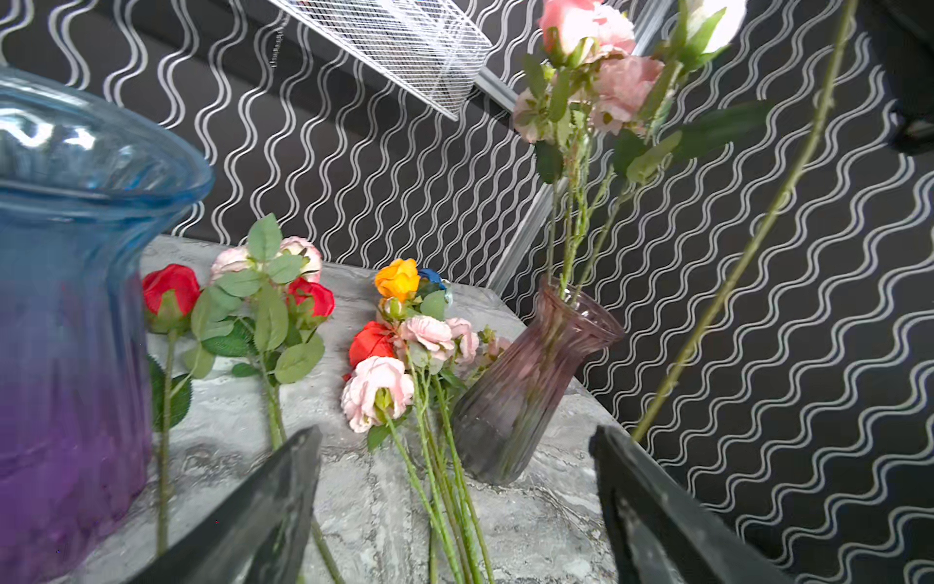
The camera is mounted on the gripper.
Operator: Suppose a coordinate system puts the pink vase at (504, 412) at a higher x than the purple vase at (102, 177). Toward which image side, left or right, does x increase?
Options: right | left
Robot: right
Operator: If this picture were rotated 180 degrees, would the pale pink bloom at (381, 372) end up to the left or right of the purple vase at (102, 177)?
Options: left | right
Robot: left
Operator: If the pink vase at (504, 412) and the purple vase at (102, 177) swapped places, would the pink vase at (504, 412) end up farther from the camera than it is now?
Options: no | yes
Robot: no
